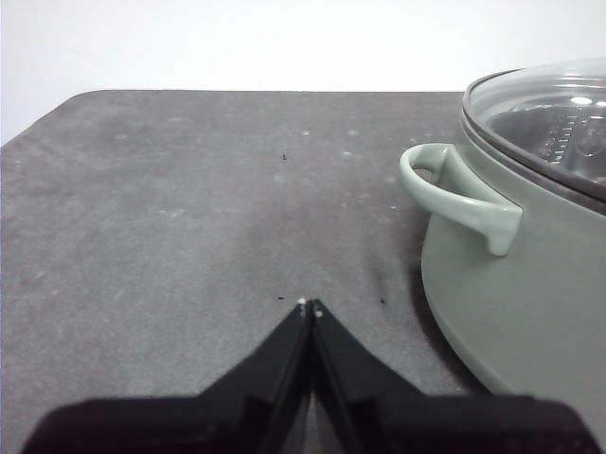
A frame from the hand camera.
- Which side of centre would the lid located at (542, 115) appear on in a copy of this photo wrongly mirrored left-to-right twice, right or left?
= right
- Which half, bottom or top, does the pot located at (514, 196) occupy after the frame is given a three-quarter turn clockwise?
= top
